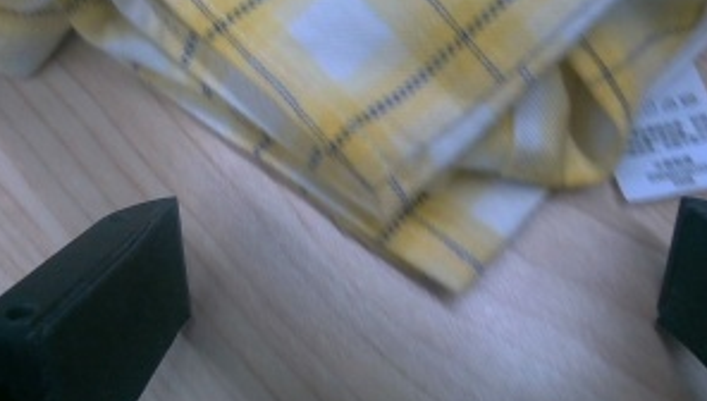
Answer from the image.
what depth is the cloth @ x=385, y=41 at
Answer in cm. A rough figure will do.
8 cm.
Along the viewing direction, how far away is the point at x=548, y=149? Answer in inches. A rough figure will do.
4 in.
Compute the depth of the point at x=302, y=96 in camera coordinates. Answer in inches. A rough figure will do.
3 in.
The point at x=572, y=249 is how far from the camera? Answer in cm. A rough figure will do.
10 cm.
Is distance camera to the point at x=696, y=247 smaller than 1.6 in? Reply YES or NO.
NO.
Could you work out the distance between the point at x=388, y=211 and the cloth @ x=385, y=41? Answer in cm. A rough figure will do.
3 cm.
